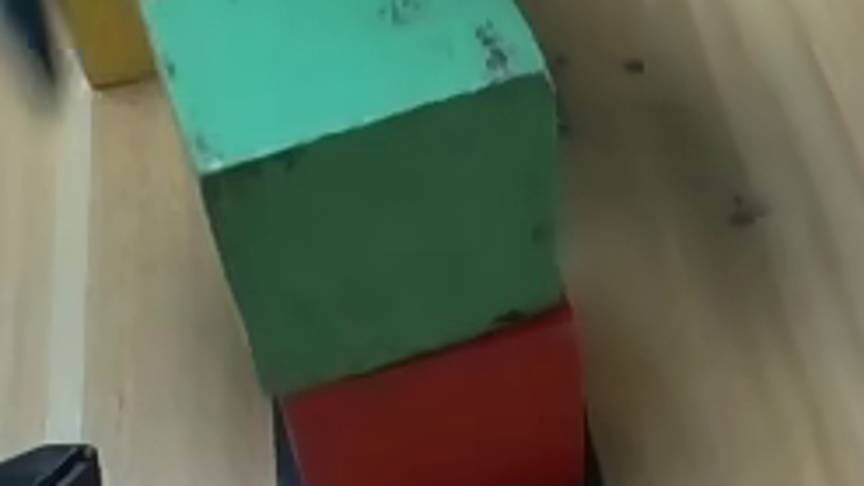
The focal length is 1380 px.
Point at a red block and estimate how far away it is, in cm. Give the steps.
Position in the image: (452, 438)
Edges: (306, 485), (582, 393)
Apparent span = √((582 − 306)² + (485 − 393)²) = 291 px
Physical span ≈ 4.0 cm
Depth = focal length × physical span ÷ apparent span = 1380 × 4.0 ÷ 291 = 19.0 cm
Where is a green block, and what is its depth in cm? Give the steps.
Position in the image: (344, 47)
Edges: (200, 184), (543, 73)
Apparent span = √((543 − 200)² + (184 − 73)²) = 361 px
Physical span ≈ 3.9 cm
Depth = focal length × physical span ÷ apparent span = 1380 × 3.9 ÷ 361 = 14.9 cm
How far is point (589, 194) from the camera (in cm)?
24.2
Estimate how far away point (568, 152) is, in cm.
25.0
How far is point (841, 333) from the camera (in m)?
0.217
